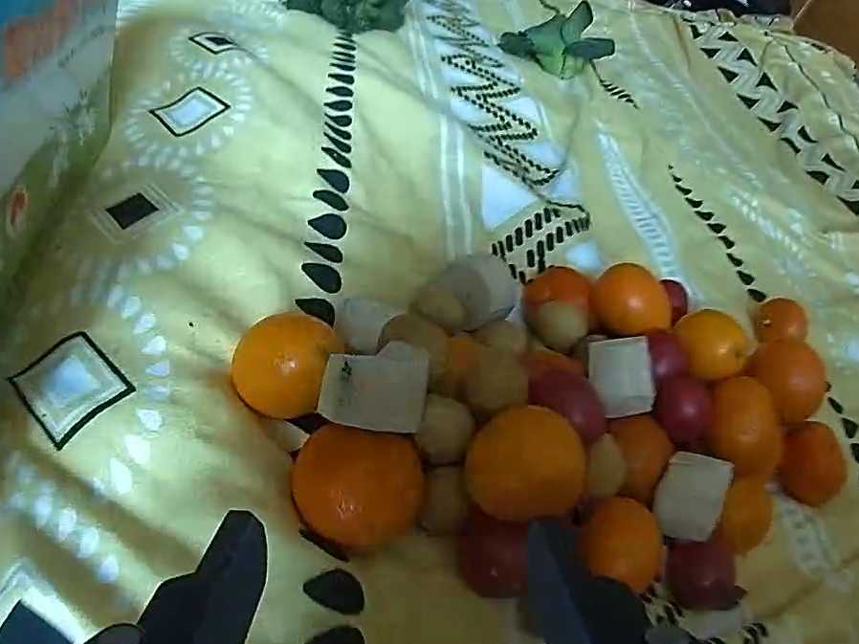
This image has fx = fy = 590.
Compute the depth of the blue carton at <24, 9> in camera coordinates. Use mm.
128 mm
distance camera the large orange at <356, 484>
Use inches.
6.6 in
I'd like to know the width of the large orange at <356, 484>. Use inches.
1.6 in
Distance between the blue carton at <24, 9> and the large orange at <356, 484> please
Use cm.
18.4 cm
